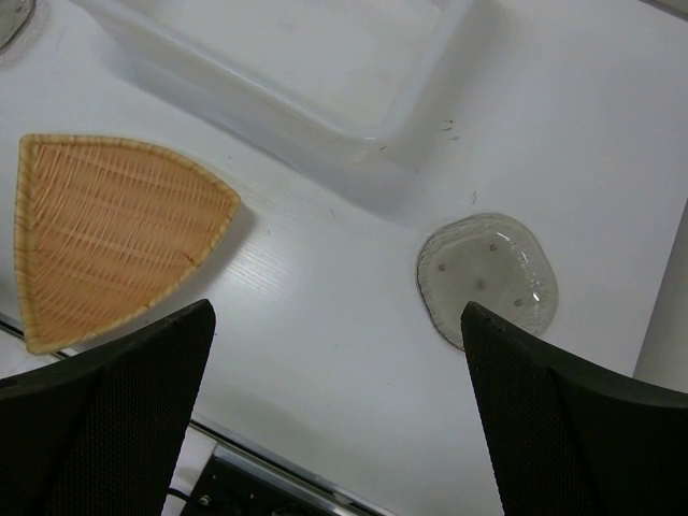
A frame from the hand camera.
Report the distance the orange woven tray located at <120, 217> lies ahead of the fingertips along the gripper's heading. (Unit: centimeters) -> Approximately 23.0 cm.
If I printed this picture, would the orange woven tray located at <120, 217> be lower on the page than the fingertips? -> No.
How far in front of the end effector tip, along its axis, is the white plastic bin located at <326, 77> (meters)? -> Approximately 0.398 m.
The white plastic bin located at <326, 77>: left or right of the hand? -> Left.
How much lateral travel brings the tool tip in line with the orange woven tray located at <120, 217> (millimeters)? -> Left by 240 mm.
